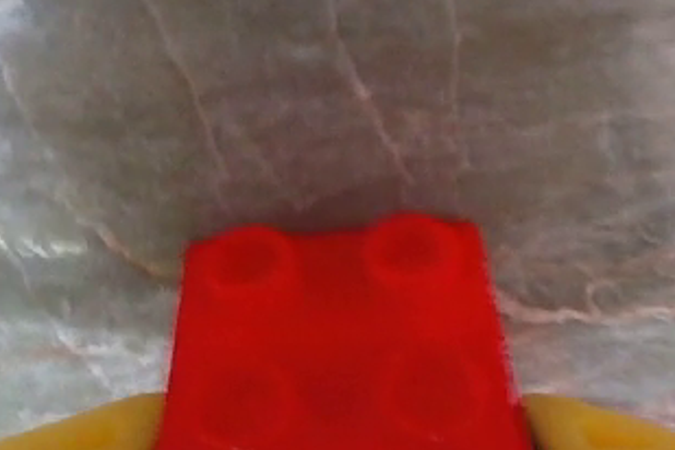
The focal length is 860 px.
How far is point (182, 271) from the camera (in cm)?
8.8
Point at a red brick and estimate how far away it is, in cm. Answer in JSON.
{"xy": [339, 424], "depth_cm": 7.3}
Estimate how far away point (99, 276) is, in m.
0.10
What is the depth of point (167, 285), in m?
0.10
